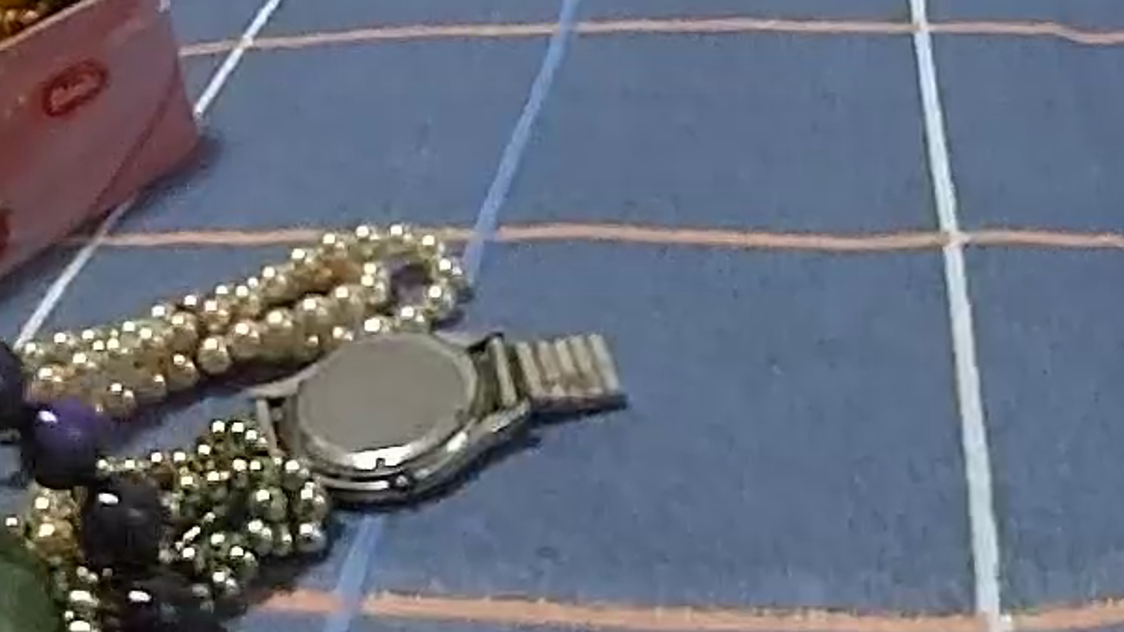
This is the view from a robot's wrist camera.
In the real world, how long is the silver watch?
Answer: About 1.9 in
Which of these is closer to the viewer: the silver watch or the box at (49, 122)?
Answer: The silver watch
